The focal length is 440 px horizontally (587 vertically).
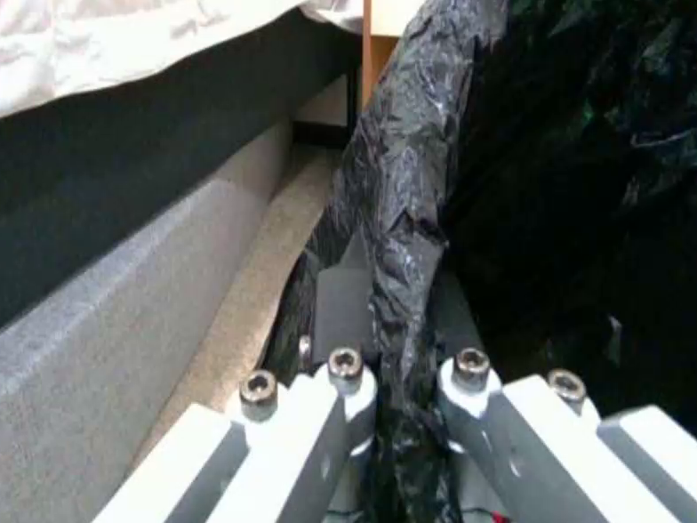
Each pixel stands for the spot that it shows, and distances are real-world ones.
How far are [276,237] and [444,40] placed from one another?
75.2 centimetres

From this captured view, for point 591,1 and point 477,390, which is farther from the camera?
point 591,1

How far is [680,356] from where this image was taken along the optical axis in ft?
0.69

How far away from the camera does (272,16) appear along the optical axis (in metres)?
0.54

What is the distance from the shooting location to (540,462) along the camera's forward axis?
0.239ft

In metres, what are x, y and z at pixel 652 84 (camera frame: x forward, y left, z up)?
(0.174, -0.122, 0.053)

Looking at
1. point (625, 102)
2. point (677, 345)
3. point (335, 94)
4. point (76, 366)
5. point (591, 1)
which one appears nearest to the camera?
point (591, 1)

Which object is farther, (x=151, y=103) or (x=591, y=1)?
(x=151, y=103)

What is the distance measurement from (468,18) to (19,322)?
1.274ft

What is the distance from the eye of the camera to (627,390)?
223 millimetres

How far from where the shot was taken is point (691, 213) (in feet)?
0.62

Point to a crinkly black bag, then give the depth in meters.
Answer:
(554, 137), 0.186 meters

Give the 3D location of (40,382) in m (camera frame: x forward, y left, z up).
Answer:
(0.342, 0.248, -0.073)

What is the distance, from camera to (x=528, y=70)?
159mm

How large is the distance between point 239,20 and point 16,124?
0.25 metres

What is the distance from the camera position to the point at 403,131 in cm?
11.4

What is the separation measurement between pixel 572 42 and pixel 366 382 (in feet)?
0.43

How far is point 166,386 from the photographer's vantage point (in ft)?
1.73
